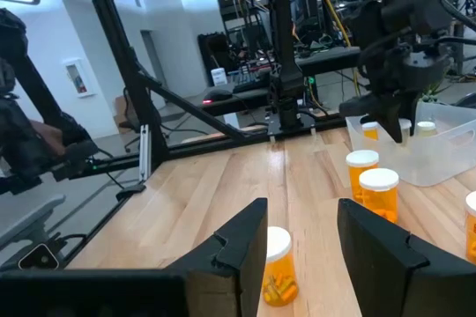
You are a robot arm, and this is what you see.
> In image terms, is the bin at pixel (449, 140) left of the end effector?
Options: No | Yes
No
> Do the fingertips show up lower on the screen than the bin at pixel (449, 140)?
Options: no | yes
yes
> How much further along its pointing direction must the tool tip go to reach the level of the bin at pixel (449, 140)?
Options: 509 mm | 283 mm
283 mm
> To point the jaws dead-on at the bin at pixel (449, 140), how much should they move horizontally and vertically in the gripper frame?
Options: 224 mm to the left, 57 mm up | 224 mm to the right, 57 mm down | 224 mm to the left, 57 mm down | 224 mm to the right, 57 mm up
224 mm to the right, 57 mm down
